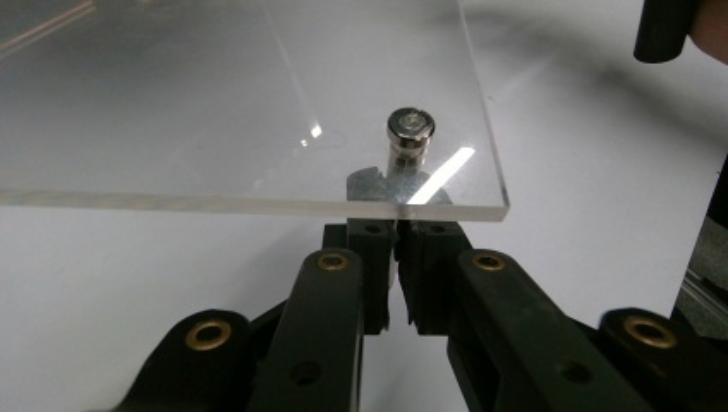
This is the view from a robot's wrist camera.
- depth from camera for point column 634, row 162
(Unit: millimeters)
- 206 mm
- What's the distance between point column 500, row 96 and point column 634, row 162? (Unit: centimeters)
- 8.3 cm
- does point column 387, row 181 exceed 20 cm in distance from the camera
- Nope
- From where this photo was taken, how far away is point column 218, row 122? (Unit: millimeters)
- 150 mm
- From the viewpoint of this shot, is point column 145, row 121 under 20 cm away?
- Yep
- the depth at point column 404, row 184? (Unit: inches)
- 3.4 in
